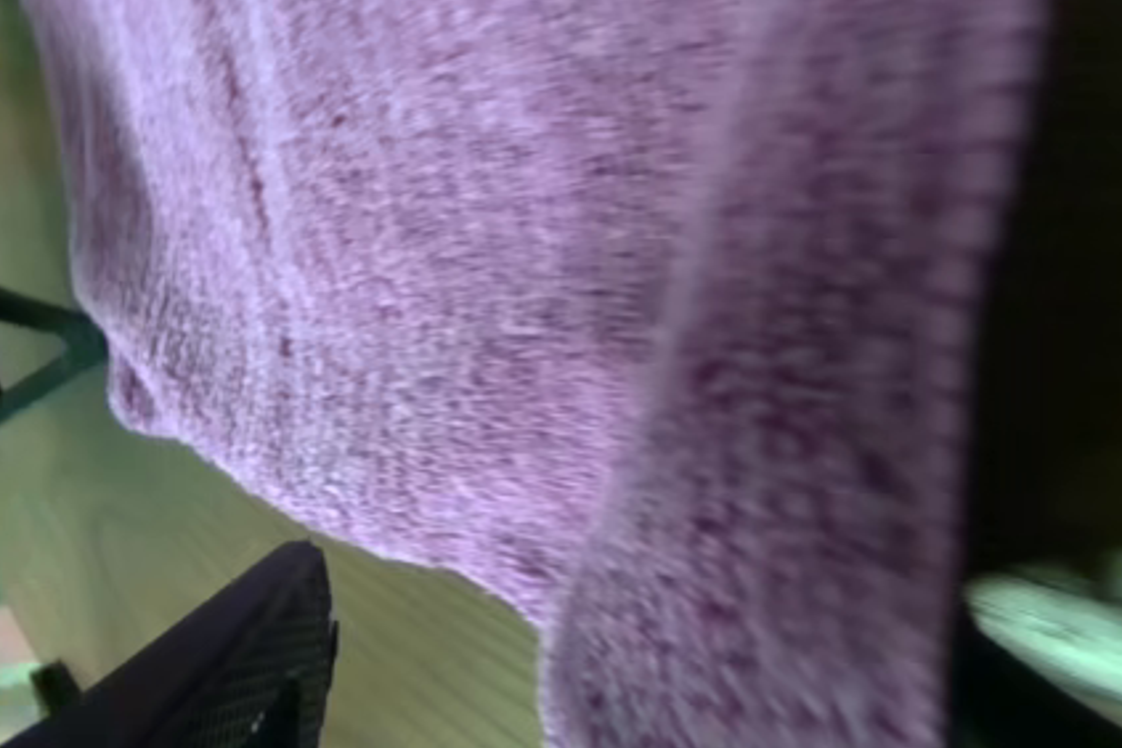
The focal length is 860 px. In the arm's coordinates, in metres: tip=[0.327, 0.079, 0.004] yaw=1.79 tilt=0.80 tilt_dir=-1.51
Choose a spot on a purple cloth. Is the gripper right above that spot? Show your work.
Purple cloth: pixel (545, 88)
Where the gripper would land: (602, 577)
Gap right in the image ≈ -0.026 m
Gap up in the image ≈ 0.053 m
Image right, in the arm's axes = (cos(yaw), sin(yaw)) = (cos(1.79), sin(1.79)) = (-0.217, 0.976)
Image up, in the arm's axes = (-sin(yaw), cos(yaw)) = (-0.976, -0.217)
Move = gap right × image right + gap up × image up = -0.026 × (-0.217, 0.976) + 0.053 × (-0.976, -0.217) = (-0.046, -0.037) m
New position = tip + move = (0.327, 0.079) + (-0.046, -0.037) = (0.281, 0.042) m
Length of the move = √((-0.046)² + (-0.037)²) = 0.059 m
Lined up (within 0.02 m)? 0.059 ≥ 0.02, so no
